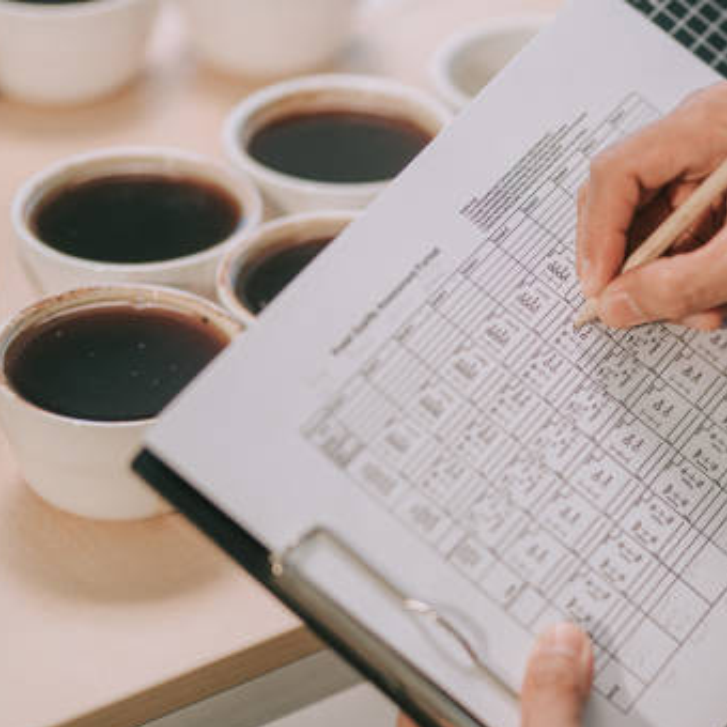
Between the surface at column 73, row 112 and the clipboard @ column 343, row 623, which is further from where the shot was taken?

surface at column 73, row 112

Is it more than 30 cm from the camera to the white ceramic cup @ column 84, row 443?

Yes.

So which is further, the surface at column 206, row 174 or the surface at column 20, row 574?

surface at column 206, row 174

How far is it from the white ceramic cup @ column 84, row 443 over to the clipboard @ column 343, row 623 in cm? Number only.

12.5

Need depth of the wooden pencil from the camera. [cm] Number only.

72.9

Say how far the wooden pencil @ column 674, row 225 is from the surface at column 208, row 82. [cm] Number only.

32.0

